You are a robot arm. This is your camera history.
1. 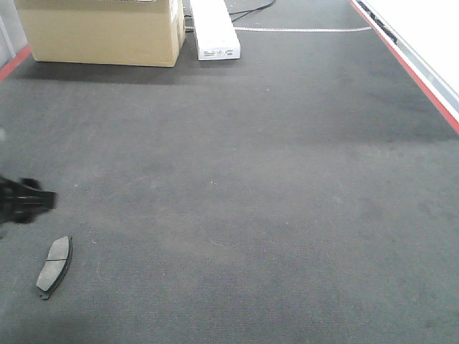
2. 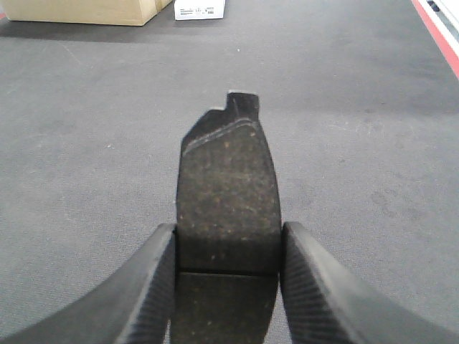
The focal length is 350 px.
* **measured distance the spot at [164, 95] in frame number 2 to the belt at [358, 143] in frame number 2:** 38 cm
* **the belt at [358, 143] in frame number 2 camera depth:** 56 cm
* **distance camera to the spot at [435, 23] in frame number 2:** 90 cm
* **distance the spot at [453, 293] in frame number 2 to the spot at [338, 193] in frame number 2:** 17 cm
